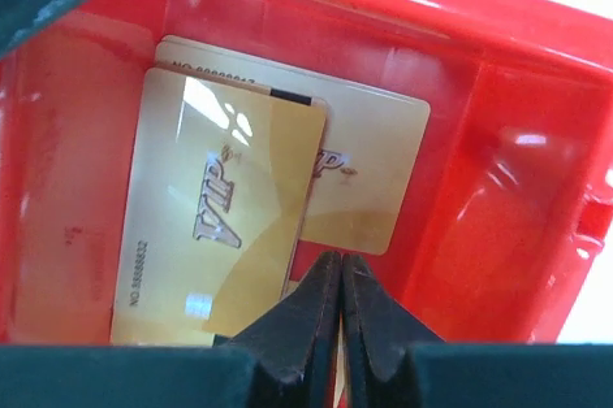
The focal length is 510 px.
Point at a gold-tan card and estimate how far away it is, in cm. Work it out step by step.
Location: (224, 155)
Edges: (128, 204), (299, 231)
Apparent size = √((299 − 128)² + (231 − 204)²) = 173 px
Physical size ≈ 5.7 cm
Distance = focal length × physical size ÷ apparent size = 510 × 5.7 ÷ 173 = 16.8 cm
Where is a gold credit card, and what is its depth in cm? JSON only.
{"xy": [374, 131], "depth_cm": 17.3}
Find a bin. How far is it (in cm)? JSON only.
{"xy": [542, 90], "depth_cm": 12.4}
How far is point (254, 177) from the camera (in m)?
0.17
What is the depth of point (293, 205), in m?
0.18
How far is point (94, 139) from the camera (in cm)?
13.2
